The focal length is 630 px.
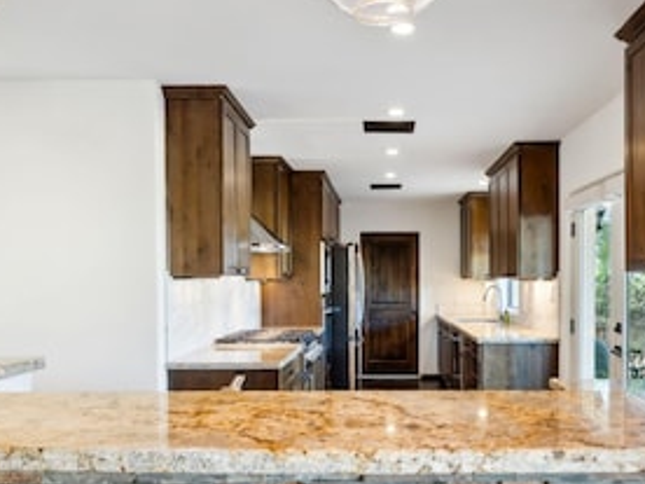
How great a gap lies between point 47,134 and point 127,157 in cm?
46

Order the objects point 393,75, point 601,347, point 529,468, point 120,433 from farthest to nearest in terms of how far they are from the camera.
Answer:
point 601,347 → point 393,75 → point 120,433 → point 529,468

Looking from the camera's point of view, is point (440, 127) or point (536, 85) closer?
point (536, 85)

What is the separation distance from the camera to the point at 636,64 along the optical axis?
2633 mm

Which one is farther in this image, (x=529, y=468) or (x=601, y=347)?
(x=601, y=347)

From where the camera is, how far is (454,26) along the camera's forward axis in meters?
2.79

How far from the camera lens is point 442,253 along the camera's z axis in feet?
29.1

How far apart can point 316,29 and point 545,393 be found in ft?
6.51

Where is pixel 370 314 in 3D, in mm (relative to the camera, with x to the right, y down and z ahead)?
(715, 1060, 8936)

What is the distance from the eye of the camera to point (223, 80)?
3.68 metres

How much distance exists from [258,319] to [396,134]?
298 centimetres

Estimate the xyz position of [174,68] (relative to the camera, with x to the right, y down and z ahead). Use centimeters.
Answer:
(-76, -89, 350)

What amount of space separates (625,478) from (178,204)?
312cm

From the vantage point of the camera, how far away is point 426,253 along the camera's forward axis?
8.88 meters

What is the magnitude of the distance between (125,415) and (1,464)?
28cm

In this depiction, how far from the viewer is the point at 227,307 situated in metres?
5.69

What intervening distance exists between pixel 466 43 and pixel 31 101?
239 cm

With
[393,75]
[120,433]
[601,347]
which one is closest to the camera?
[120,433]

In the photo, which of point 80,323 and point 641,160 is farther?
point 80,323

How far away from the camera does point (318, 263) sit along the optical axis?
6770 mm

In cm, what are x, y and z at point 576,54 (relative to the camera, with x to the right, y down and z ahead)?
(126, -91, 310)

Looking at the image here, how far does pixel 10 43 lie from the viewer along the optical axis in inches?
125

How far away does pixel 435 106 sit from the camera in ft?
13.4
